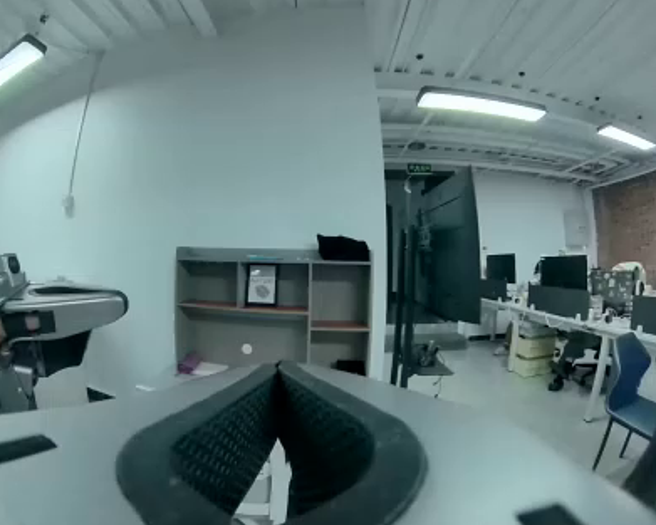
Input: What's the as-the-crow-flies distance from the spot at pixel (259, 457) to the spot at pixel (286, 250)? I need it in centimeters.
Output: 112.8 cm
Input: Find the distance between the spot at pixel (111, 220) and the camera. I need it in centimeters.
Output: 115.3 cm
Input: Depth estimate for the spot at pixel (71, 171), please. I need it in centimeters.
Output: 112.9 cm
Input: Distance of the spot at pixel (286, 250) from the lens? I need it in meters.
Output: 1.193 m
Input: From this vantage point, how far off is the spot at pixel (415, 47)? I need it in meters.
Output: 1.644 m
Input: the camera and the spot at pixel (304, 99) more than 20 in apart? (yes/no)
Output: yes
